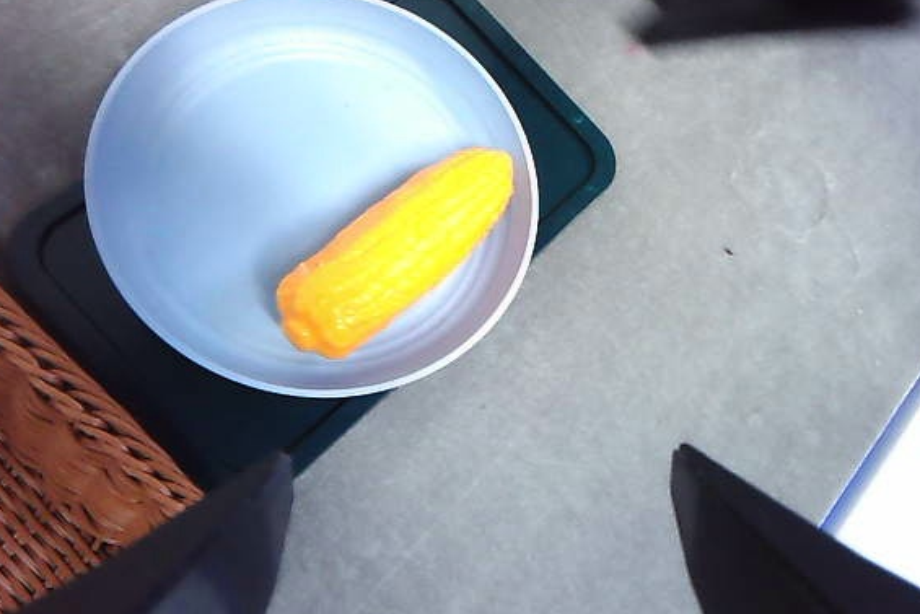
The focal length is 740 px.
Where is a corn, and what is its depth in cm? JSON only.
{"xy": [396, 249], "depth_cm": 33.6}
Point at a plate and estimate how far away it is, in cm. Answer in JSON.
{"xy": [277, 111], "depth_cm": 37.8}
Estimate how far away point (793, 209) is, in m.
0.445
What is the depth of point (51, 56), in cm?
36.3
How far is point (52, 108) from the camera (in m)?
0.355
